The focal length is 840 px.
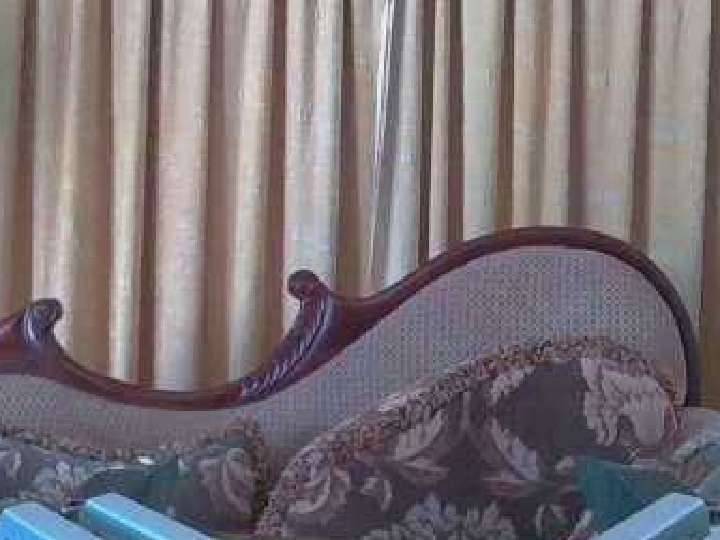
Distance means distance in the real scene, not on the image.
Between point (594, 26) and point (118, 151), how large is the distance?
133.4 centimetres

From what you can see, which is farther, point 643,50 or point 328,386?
point 643,50

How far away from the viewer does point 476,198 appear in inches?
90.36

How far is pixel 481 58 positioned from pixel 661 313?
3.051 ft

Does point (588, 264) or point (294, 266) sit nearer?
point (588, 264)

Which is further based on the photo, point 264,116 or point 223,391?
point 264,116

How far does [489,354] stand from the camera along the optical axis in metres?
1.490

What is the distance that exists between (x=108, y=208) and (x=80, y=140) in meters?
0.202

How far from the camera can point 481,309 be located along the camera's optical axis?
66.09 inches

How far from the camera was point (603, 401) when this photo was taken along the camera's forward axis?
143.0 cm

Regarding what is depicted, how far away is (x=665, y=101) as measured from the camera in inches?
89.53

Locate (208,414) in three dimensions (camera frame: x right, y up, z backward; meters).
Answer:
(-0.309, -0.296, -1.706)

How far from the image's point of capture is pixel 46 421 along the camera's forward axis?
164.1 centimetres

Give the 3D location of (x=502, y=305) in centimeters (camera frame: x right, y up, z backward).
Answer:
(28.2, -7.0, -167.2)

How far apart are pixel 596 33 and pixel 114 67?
1.314m

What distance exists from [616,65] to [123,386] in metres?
1.527

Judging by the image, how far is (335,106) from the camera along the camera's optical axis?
2249 mm

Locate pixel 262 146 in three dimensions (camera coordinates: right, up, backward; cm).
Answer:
(-26.4, 33.3, -226.5)

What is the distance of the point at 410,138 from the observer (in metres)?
2.259

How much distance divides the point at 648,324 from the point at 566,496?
442 millimetres

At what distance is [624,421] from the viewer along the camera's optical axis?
1.419 metres
